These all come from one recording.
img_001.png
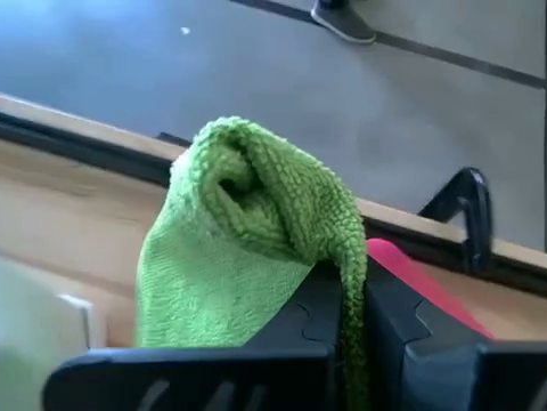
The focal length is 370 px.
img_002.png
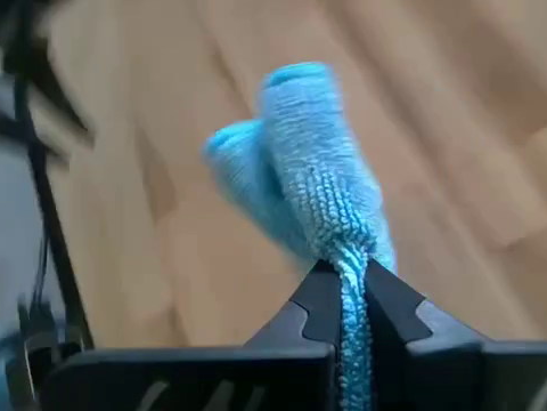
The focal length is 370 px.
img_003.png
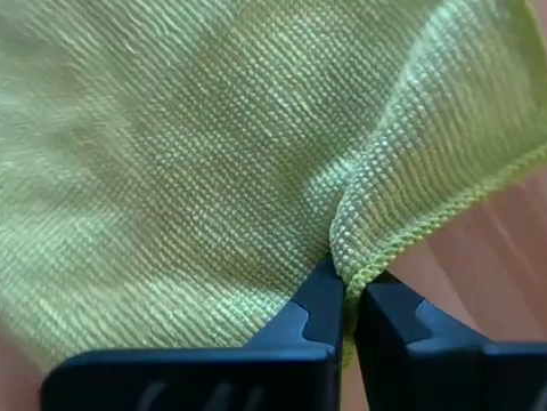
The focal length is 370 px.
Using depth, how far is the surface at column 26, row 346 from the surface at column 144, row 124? 0.07 m
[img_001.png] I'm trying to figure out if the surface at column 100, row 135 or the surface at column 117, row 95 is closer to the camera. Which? the surface at column 100, row 135
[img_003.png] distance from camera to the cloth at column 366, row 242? 0.10 m
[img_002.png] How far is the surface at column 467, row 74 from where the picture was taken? 0.22 m
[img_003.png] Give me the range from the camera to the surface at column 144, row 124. 0.11 m
